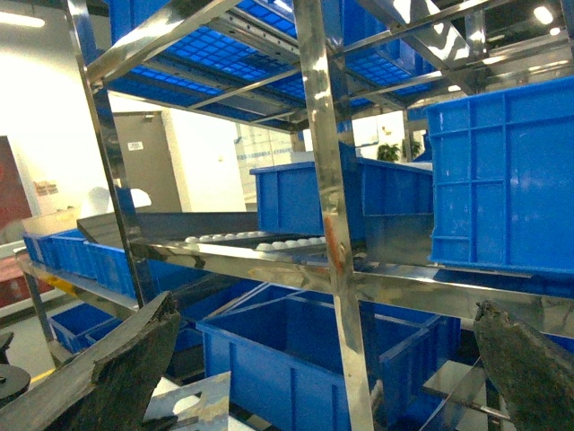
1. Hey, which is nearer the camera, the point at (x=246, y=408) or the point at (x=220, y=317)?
The point at (x=246, y=408) is in front.
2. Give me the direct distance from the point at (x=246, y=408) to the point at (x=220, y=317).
My estimate is 22.9 cm.
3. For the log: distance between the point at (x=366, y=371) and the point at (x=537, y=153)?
31.5 cm
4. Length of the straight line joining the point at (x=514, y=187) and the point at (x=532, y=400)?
About 30.4 cm.
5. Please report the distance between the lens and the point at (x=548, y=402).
About 7.3 cm.
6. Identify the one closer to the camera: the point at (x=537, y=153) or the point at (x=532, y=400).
The point at (x=532, y=400) is closest.
